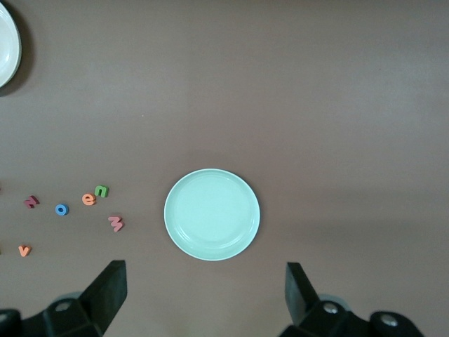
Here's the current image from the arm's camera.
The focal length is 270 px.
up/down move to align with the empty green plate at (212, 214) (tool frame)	down: 8.4 centimeters
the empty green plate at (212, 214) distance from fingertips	41.8 centimeters
